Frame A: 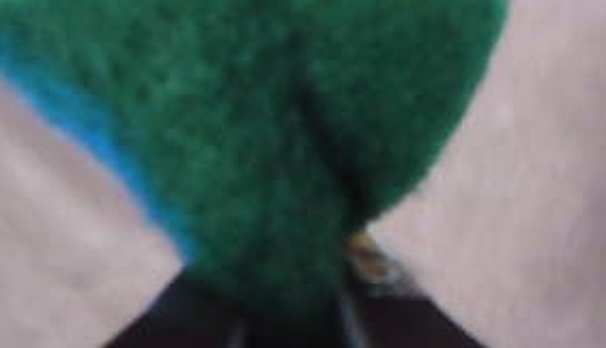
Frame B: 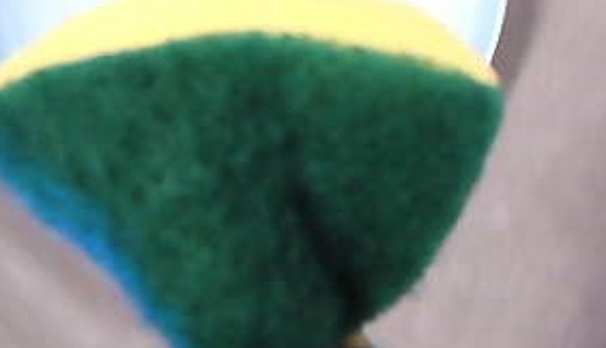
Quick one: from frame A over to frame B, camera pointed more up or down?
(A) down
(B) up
B
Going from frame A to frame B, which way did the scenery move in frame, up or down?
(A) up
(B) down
B
